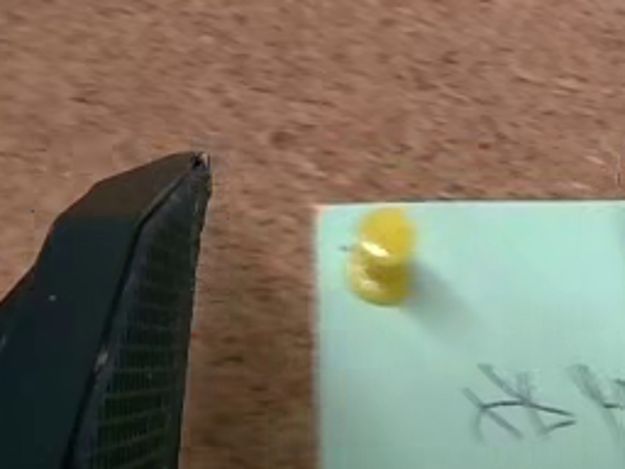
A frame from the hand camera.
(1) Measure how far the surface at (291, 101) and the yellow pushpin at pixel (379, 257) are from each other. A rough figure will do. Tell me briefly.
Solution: Straight line: 31 millimetres.
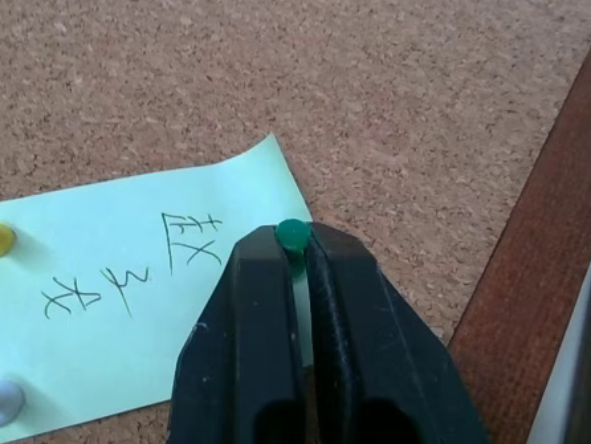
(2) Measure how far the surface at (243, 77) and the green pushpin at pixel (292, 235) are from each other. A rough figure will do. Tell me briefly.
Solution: Straight line: 60 millimetres.
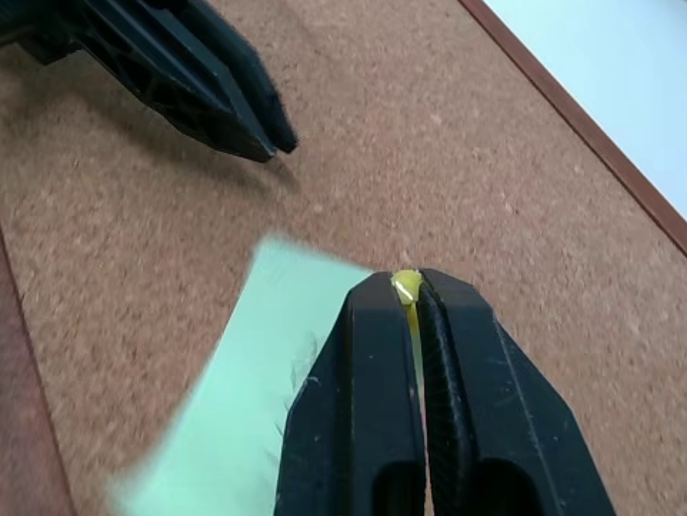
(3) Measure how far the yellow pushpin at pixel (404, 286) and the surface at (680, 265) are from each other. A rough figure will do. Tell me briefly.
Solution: Straight line: 214 millimetres.
